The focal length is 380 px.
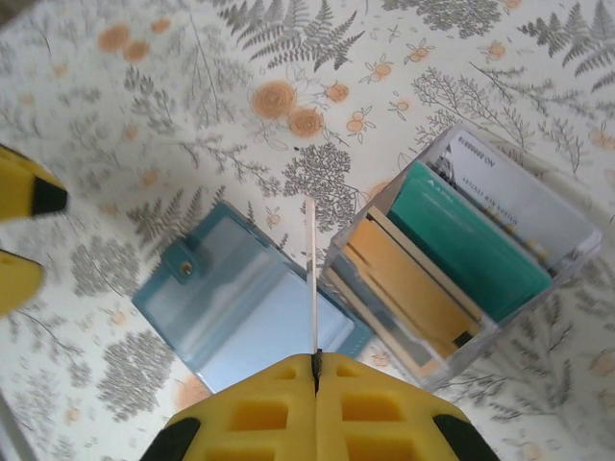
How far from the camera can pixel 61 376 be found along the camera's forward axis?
0.280 meters

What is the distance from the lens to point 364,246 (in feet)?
0.766

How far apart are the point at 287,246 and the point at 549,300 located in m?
0.179

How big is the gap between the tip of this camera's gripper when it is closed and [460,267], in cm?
14.6

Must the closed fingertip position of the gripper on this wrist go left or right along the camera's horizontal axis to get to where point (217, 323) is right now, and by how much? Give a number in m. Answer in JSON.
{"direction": "left", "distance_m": 0.066}

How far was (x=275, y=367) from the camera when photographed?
82mm

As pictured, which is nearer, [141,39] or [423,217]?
[423,217]

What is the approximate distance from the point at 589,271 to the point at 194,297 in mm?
268

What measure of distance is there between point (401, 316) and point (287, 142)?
172mm

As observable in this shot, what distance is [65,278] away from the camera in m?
0.310

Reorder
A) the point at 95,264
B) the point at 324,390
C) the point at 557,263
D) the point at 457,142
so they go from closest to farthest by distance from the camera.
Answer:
the point at 324,390 → the point at 557,263 → the point at 457,142 → the point at 95,264

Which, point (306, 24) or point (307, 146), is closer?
point (307, 146)

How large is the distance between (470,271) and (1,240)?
0.391m

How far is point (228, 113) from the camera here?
13.35 inches

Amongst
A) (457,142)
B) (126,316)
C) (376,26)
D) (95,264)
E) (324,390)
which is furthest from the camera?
(376,26)

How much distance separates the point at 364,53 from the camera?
33.4cm

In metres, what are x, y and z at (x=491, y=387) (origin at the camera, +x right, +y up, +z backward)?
(0.111, -0.096, -0.227)

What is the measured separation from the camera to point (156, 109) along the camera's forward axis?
0.357 m

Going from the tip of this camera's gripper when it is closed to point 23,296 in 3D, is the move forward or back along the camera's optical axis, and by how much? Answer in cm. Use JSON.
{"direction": "forward", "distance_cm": 5.9}

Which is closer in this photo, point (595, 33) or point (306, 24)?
point (595, 33)

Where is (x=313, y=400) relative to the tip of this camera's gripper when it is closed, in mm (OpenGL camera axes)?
(-1, 5, 25)

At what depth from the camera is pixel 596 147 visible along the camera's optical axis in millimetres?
267

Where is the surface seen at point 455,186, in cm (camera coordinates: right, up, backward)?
(8.6, 2.6, -22.1)

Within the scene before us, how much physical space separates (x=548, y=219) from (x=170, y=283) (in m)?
0.252

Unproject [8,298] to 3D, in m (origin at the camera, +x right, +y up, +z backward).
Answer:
(-0.119, -0.027, -0.146)

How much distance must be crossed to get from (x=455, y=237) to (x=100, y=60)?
15.91 inches

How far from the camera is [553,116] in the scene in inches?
11.06
